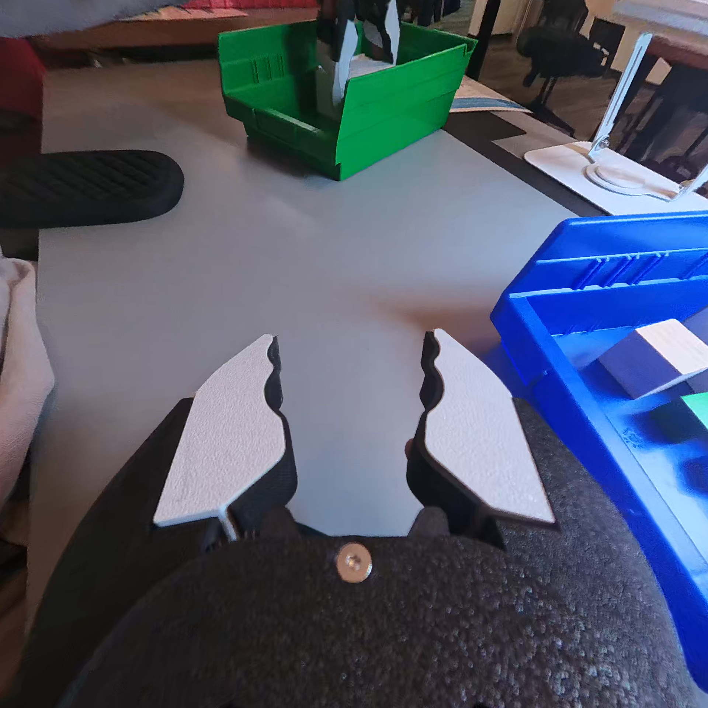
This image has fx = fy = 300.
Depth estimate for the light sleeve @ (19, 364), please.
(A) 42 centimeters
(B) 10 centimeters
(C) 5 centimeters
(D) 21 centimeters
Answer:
D
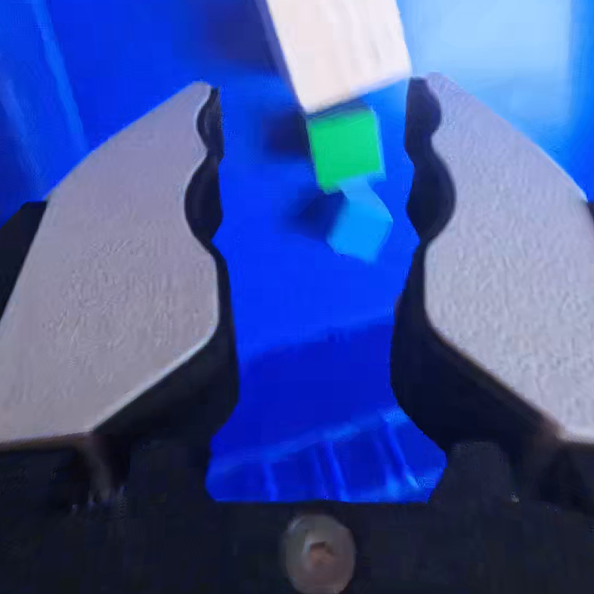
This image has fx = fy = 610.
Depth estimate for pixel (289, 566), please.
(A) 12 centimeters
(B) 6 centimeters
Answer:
B
